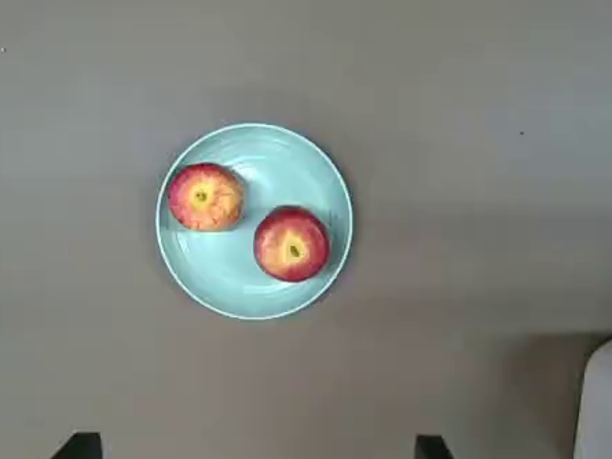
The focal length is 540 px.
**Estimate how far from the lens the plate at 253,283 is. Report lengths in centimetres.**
It's about 56.5 centimetres away.

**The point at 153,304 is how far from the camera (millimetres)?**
Its depth is about 575 millimetres.

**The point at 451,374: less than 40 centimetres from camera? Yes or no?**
No

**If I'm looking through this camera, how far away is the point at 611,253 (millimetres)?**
The depth is 578 millimetres.

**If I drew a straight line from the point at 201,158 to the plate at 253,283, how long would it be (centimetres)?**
It's about 14.0 centimetres.

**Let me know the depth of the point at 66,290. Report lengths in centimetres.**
57.1 centimetres or so.

